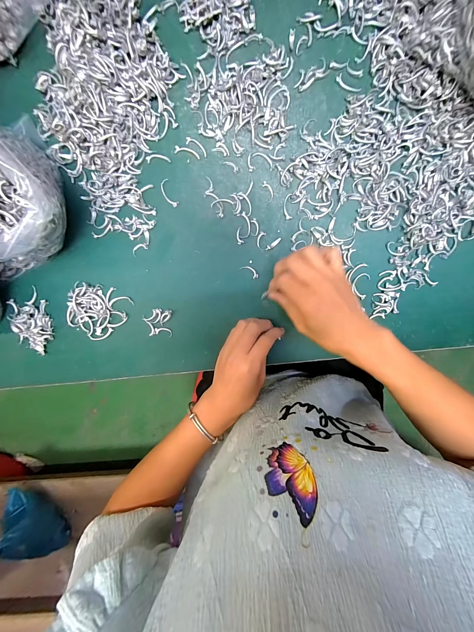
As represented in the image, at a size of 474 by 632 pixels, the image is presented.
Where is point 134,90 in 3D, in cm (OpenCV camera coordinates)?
(-11.8, -26.0, 28.0)

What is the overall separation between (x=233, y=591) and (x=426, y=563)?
0.114 meters

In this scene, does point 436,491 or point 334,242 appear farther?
point 334,242

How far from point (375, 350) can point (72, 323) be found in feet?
1.192

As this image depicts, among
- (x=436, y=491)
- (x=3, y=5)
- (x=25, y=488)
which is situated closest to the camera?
(x=436, y=491)

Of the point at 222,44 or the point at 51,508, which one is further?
the point at 51,508

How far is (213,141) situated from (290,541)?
0.387m

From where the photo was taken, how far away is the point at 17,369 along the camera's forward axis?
13.00 inches

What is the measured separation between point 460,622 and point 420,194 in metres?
0.363

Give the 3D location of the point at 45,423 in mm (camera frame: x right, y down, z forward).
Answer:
(-811, 456, 1034)

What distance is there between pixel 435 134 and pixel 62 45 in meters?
0.435

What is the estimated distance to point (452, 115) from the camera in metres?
0.284

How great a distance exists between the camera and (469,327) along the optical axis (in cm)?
31.5

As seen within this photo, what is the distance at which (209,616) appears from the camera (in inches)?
5.30

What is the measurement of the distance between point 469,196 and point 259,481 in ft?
1.291

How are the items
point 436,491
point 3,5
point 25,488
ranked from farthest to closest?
point 25,488 → point 3,5 → point 436,491

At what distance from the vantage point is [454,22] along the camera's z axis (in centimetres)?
24.6

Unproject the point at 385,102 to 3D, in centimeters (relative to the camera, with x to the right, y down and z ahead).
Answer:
(17.6, -25.3, 28.9)

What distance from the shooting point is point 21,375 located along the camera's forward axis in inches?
13.06

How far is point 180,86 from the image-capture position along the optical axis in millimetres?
290

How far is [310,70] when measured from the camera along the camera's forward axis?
28.6 centimetres

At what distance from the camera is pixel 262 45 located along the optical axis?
0.934 feet
